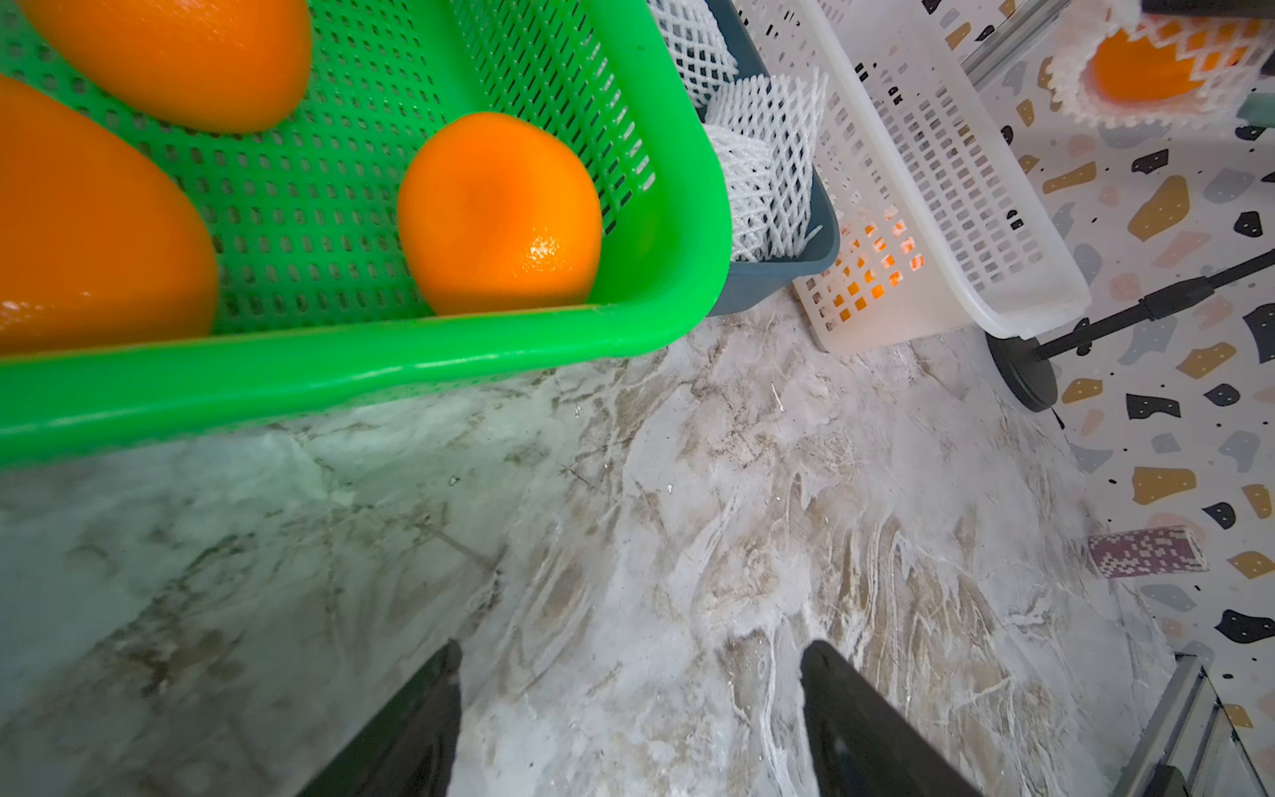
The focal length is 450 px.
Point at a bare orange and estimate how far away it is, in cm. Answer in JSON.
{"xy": [498, 194], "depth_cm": 14.2}
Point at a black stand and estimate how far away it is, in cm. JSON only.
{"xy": [1020, 355], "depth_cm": 49.1}
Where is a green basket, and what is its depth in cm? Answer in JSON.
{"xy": [329, 336], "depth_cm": 8.0}
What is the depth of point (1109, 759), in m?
0.339
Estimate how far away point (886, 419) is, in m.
0.340
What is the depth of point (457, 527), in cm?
16.7
